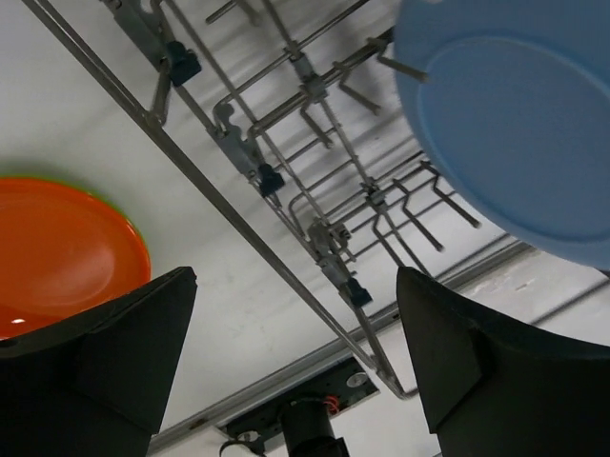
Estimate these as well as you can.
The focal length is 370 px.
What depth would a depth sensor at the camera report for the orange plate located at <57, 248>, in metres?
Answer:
0.278
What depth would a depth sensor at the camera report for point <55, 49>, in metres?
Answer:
0.219
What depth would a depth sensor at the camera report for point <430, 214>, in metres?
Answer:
0.379
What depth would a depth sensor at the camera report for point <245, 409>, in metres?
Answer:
0.484
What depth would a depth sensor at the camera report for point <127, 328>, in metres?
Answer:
0.096
